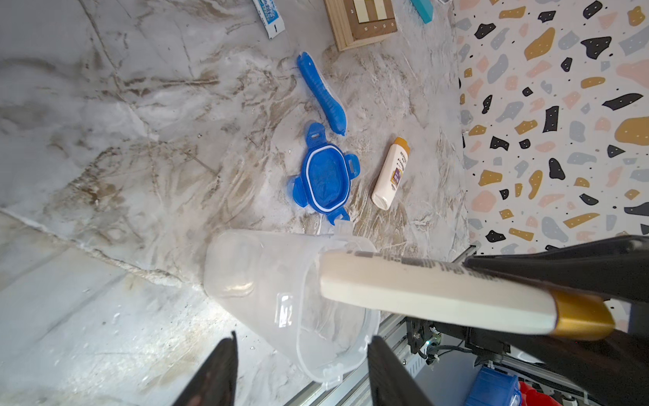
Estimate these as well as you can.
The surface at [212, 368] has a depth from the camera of 0.074 metres.
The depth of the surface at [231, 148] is 0.249 metres.
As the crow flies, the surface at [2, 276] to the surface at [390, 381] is 0.223 metres.
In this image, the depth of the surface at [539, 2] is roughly 0.613 metres.
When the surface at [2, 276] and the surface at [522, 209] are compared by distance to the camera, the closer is the surface at [2, 276].
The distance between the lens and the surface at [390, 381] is 0.072 metres.
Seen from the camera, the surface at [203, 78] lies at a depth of 0.230 metres.
